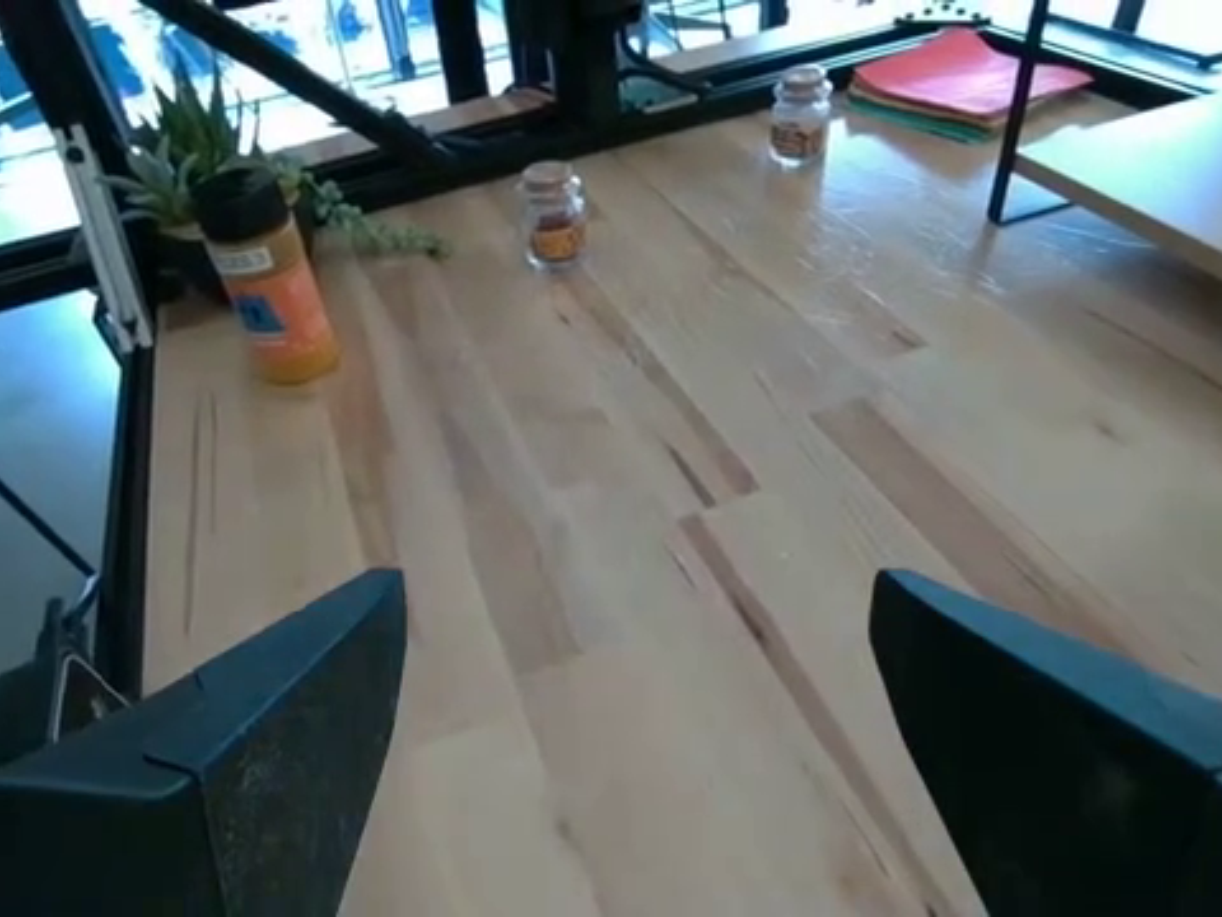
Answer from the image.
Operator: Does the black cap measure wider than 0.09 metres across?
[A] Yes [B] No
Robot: B
